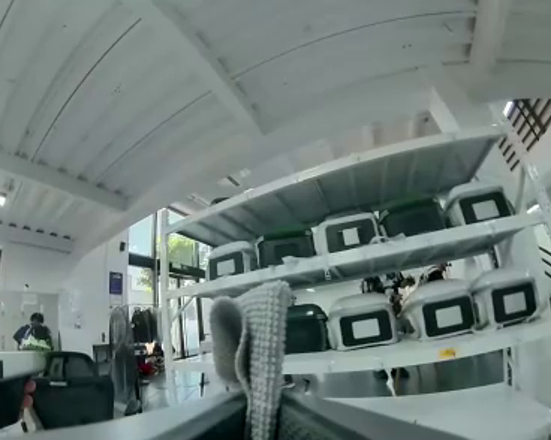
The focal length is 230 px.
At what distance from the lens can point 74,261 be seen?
3.011m

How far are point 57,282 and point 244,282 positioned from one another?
369.1 cm

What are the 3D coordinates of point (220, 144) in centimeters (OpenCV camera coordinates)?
(-51.2, -74.1, 216.7)

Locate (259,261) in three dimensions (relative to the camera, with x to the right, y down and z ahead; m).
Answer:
(-0.079, 0.206, 1.123)

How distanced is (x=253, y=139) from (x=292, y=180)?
42.93 inches

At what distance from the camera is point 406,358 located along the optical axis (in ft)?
2.146

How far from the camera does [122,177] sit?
90.06 inches

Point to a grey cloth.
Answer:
[255, 335]

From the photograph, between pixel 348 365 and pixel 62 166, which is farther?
pixel 62 166

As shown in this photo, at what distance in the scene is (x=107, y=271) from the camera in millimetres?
3495

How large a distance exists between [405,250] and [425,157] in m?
0.528

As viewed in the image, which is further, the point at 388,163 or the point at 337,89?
the point at 337,89

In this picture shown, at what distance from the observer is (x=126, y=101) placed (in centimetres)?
155.2

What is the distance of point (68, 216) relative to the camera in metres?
2.596

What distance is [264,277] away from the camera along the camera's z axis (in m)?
0.988

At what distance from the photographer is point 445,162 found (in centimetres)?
105.4

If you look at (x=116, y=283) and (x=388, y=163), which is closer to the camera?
(x=388, y=163)

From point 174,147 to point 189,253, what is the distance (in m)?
4.122
